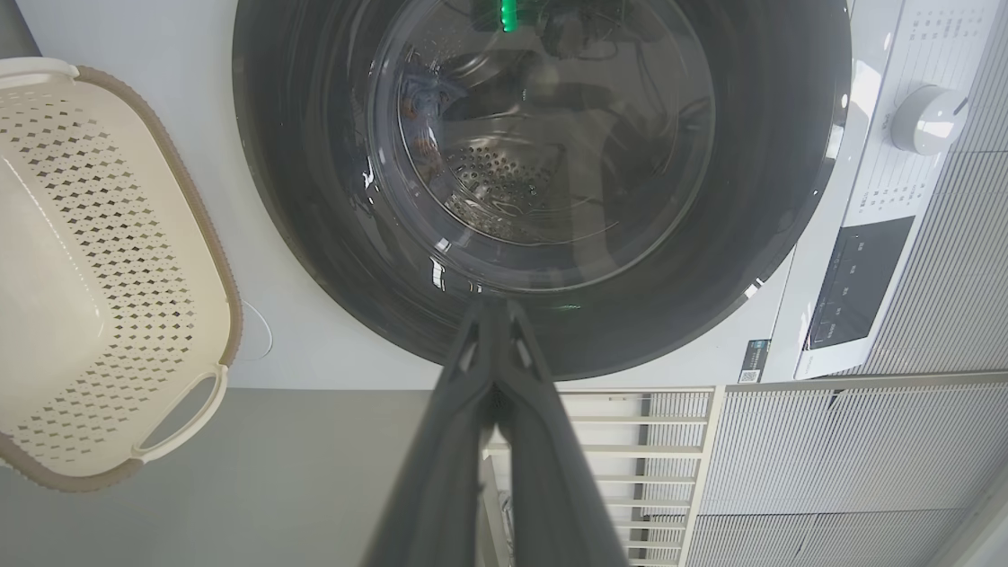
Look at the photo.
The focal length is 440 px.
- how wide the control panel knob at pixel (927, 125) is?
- Approximately 5.4 cm
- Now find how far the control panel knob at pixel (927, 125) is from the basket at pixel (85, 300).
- Approximately 80.9 cm
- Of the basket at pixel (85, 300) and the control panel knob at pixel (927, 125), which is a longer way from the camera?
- The basket
